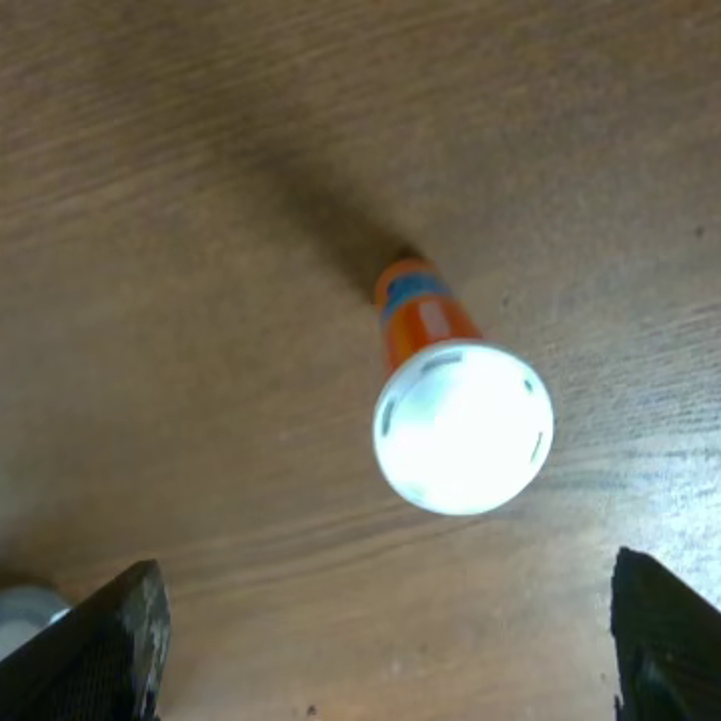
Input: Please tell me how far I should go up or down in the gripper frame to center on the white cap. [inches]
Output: 0.5 up
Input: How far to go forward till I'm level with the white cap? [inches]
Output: 1.4
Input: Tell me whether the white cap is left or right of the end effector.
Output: right
